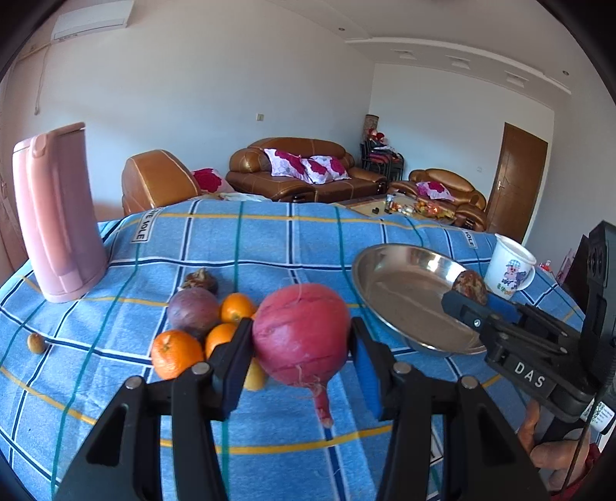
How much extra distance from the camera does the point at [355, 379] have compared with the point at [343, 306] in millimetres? Just about 82 millimeters.
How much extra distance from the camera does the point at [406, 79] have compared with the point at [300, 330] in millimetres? Just about 2986 millimeters.
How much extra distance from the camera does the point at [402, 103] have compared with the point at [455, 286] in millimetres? Just about 3205 millimeters.
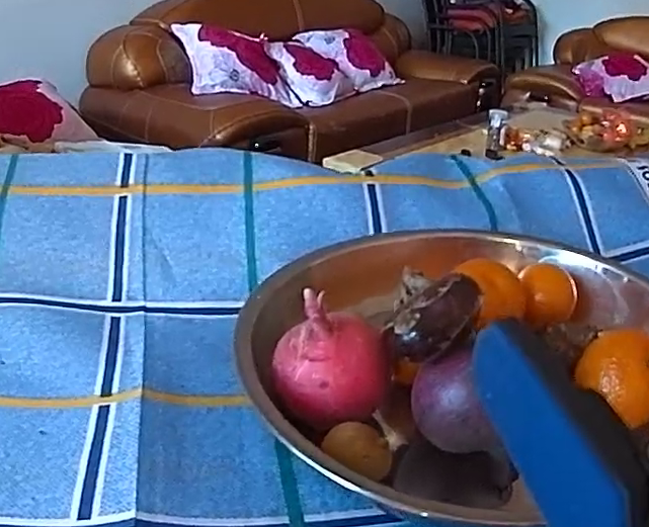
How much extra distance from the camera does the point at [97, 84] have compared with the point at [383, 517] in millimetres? Just about 2251 millimeters.
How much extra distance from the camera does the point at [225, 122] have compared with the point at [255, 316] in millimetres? Just about 1804 millimeters.
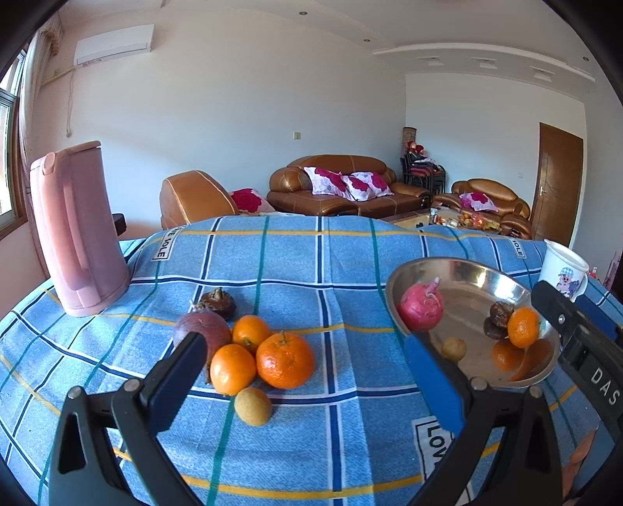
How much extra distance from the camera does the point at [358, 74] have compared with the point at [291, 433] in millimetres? Just about 2560 millimeters.
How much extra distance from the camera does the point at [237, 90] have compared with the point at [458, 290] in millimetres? Just about 1648 millimeters.
